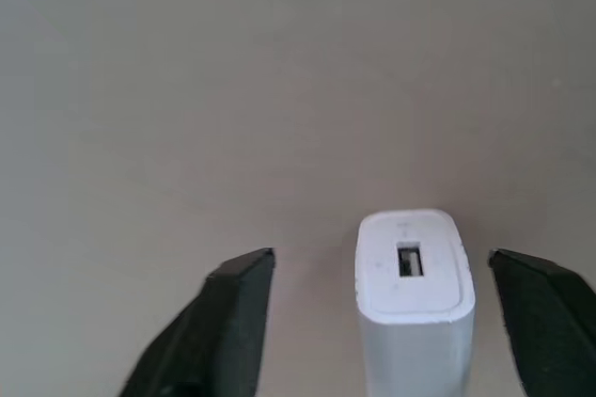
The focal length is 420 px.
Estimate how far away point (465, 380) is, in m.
0.090
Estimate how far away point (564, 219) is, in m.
0.108
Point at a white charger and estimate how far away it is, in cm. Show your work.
Pixel: (416, 315)
Edge pixels: (361, 334), (472, 334)
Apparent size = 472 - 361 = 111 px
Real size: about 2.3 cm
Distance from the camera = focal length * real size / apparent size = 420 * 2.3 / 111 = 8.7 cm
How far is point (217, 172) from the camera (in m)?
0.109
